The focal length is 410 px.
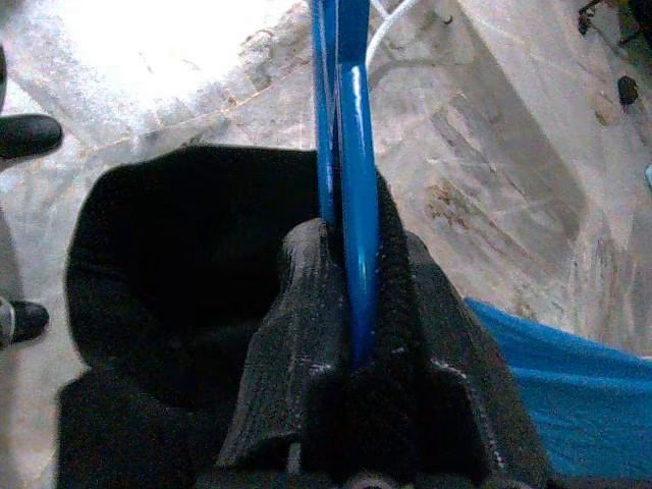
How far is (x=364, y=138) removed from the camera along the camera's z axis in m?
0.07

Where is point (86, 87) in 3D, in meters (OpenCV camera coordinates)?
(-0.443, -0.282, 0.773)

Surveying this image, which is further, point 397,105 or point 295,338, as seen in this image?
point 397,105

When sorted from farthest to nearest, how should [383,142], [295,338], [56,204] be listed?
[383,142] > [56,204] > [295,338]

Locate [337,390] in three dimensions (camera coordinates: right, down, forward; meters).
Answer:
(0.002, 0.021, 0.058)

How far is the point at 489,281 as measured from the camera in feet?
3.91

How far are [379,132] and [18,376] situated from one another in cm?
89.7

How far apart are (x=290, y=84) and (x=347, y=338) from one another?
0.99 meters

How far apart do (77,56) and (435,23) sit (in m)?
0.97

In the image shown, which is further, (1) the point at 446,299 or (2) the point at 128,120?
(2) the point at 128,120

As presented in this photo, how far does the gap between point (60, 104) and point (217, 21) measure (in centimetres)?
37.5

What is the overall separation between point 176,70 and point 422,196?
0.66 m

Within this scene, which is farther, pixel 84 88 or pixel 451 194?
pixel 451 194

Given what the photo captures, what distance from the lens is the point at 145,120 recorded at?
0.81 meters

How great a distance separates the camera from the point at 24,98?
0.72m

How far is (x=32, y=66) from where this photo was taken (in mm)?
738

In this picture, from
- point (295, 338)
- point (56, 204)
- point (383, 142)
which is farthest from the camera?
point (383, 142)

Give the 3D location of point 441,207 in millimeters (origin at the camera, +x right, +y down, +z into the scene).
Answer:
(321, -87, 1144)

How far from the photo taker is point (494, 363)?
6.1 cm

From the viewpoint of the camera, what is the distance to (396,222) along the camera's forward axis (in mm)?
70

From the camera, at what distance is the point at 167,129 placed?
82.8 cm

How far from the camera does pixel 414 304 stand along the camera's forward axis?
0.06 m

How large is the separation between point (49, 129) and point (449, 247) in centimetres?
94.0
